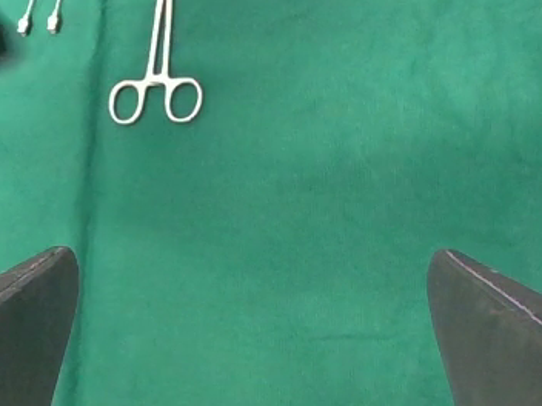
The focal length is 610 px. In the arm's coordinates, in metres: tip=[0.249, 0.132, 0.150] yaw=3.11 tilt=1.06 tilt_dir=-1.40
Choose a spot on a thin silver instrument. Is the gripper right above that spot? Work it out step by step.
Thin silver instrument: at (157, 74)
Spot straight below the gripper: (352, 263)
Offset right in the image ≈ -0.106 m
Offset up in the image ≈ 0.105 m
Image right, in the arm's axes = (cos(yaw), sin(yaw)) = (cos(3.11), sin(3.11)) = (-1.000, 0.032)
Image up, in the arm's axes = (-sin(yaw), cos(yaw)) = (-0.032, -1.000)
Move = offset right × image right + offset up × image up = -0.106 × (-1.000, 0.032) + 0.105 × (-0.032, -1.000) = (0.103, -0.108) m
Goal = tip + move = (0.249, 0.132) + (0.103, -0.108) = (0.352, 0.024) m
Length of the move = √(0.103² + (-0.108)²) = 0.149 m
Lined up (within 0.02 m)? 0.149 ≥ 0.02, so no
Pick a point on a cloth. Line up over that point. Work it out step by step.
Cloth: at (462, 23)
Spot straight below the gripper: (352, 263)
Offset right in the image ≈ 0.056 m
Offset up in the image ≈ 0.114 m
Image right, in the arm's axes = (cos(yaw), sin(yaw)) = (cos(3.11), sin(3.11)) = (-1.000, 0.032)
Image up, in the arm's axes = (-sin(yaw), cos(yaw)) = (-0.032, -1.000)
Move = offset right × image right + offset up × image up = 0.056 × (-1.000, 0.032) + 0.114 × (-0.032, -1.000) = (-0.060, -0.112) m
Goal = tip + move = (0.249, 0.132) + (-0.060, -0.112) = (0.189, 0.020) m
Length of the move = √((-0.060)² + (-0.112)²) = 0.127 m
Lined up before moving (within 0.02 m)? 0.127 ≥ 0.02, so no
